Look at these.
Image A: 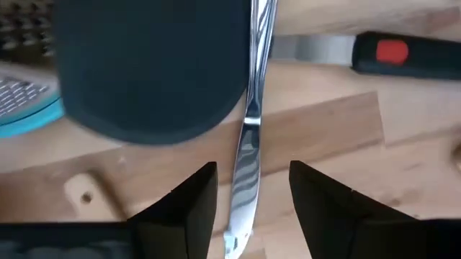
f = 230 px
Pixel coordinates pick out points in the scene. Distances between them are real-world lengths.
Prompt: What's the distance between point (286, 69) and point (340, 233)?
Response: 124mm

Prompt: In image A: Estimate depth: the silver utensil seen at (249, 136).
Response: 164mm

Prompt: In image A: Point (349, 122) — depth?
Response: 170mm

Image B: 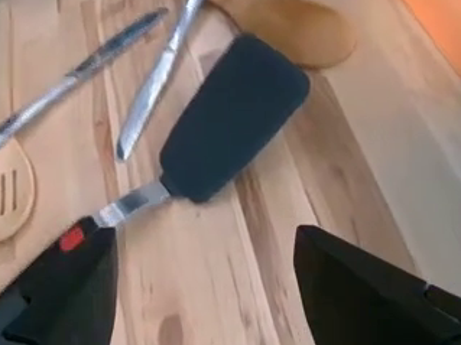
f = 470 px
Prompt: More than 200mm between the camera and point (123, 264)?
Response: yep

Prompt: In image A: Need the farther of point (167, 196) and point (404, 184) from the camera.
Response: point (404, 184)

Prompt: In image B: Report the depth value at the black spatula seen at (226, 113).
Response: 331mm

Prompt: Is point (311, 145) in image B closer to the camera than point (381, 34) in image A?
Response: nope

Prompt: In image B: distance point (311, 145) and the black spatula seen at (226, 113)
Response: 64mm

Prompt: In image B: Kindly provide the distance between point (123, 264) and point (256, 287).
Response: 97mm

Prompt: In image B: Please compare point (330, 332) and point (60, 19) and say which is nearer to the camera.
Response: point (330, 332)

